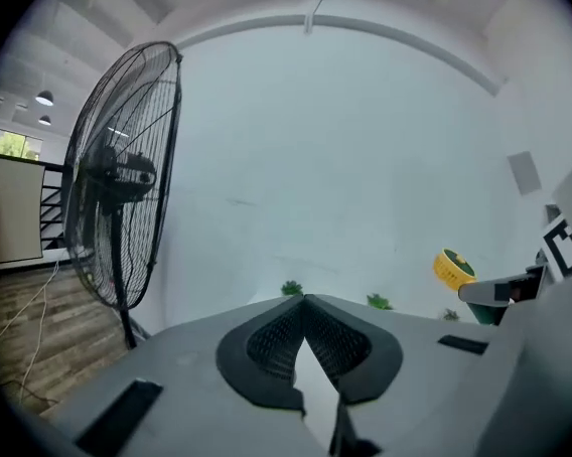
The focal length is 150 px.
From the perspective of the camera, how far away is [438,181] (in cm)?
37.5

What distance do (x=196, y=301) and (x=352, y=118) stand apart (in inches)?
37.16

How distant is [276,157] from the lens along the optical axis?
491mm

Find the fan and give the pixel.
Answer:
(130, 177)

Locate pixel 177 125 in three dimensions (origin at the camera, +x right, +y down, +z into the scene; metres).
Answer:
(-0.551, -0.504, 0.589)

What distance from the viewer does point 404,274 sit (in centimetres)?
41.4

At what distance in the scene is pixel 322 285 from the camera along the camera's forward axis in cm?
47.2

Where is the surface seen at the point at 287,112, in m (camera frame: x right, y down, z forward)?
(-0.002, -0.428, 0.475)

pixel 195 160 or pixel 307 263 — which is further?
pixel 195 160

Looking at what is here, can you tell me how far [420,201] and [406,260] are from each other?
205mm

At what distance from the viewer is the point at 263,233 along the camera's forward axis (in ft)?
1.666

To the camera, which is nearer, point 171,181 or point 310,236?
point 310,236

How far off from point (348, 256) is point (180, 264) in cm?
66.9

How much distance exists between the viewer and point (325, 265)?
0.469m

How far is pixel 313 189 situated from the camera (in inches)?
18.50

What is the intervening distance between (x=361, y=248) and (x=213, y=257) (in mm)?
521

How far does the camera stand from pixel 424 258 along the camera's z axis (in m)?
0.398
